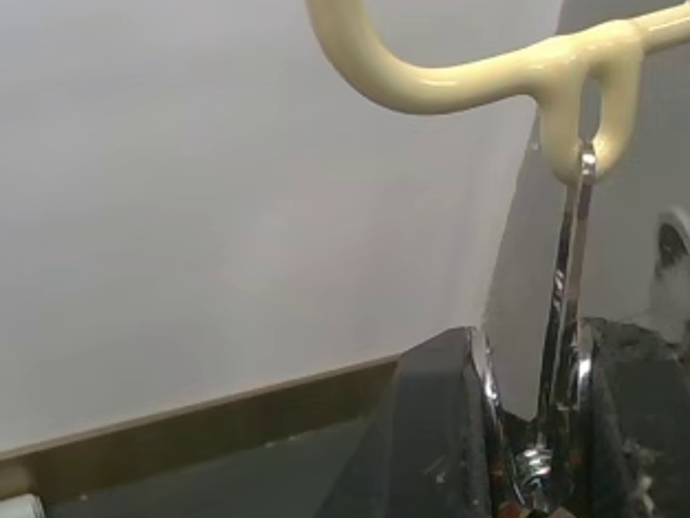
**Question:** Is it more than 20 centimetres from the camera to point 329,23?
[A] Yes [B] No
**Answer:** B

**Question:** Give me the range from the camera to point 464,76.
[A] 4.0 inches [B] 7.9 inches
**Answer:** A

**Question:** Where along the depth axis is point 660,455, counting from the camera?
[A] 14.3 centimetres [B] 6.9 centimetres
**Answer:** B

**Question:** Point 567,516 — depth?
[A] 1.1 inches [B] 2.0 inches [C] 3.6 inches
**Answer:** C

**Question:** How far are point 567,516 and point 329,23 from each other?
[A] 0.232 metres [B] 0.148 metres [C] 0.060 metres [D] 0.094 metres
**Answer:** C

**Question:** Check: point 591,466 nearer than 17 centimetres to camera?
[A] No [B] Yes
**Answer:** B

